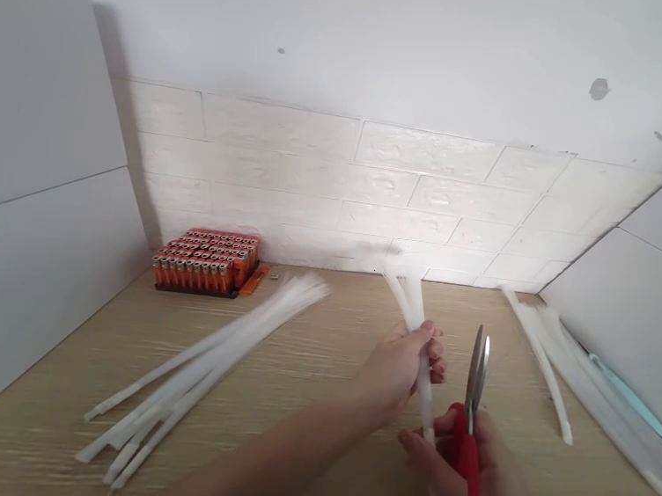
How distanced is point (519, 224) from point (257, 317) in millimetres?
445

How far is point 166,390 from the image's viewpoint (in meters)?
0.325

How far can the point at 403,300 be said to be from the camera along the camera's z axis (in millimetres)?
347

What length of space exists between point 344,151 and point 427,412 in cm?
39.0

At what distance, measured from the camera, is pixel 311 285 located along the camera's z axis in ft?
1.588

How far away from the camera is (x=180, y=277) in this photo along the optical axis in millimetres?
446

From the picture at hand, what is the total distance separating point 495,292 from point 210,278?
51.1cm

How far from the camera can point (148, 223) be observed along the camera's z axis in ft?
1.683

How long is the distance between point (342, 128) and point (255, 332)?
0.369 metres

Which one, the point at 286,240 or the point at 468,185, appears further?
the point at 286,240

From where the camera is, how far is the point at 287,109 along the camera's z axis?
33.2 centimetres

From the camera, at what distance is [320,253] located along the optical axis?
52.8cm

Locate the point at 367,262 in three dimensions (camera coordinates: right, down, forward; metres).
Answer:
(0.072, 0.035, 0.531)

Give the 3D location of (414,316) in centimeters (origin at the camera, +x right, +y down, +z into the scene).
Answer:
(9.8, 10.4, 32.8)

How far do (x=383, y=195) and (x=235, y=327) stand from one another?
0.312m

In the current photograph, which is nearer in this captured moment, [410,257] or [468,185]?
[468,185]

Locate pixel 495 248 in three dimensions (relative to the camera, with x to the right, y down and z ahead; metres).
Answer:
(0.295, 0.002, 0.471)

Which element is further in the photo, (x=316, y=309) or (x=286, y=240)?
(x=286, y=240)

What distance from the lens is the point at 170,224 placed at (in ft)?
1.677

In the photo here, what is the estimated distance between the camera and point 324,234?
19.41 inches

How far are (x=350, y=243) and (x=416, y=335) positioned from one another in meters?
0.252
